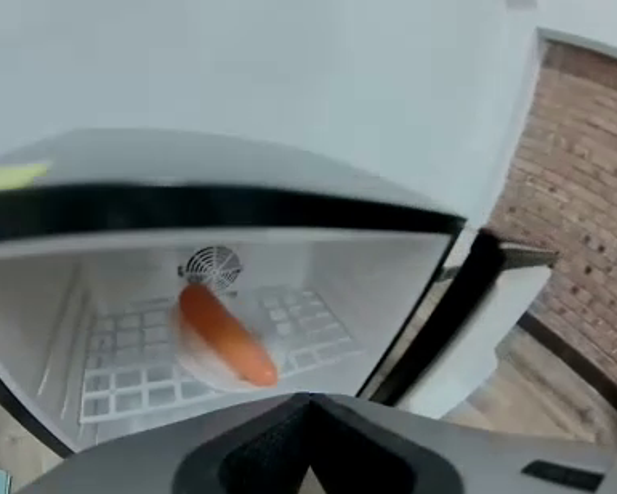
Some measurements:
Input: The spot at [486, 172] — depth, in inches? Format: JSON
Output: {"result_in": 37.9}
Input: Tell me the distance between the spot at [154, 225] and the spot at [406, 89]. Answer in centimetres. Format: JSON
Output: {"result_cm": 78.1}
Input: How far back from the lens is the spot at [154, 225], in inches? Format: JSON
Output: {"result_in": 3.7}
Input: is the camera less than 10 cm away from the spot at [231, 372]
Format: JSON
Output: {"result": false}
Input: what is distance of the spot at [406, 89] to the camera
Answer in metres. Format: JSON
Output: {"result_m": 0.626}
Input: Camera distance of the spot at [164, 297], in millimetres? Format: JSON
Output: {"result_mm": 330}
